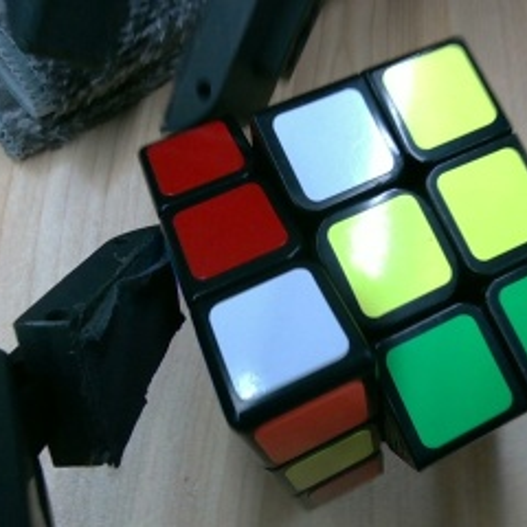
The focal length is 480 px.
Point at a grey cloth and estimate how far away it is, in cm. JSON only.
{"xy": [38, 97], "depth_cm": 12.7}
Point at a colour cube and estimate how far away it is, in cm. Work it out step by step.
Location: (400, 312)
Edge pixels: (321, 87), (448, 450)
Size in the image = sqrt((448 - 321)^2 + (450 - 87)^2) = 385 px
Real size ≈ 5.0 cm
Distance from the camera = focal length * real size / size in the image = 480 * 5.0 / 385 = 6.2 cm
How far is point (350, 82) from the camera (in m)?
0.065
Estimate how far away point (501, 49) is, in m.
0.167
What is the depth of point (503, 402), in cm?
6.1
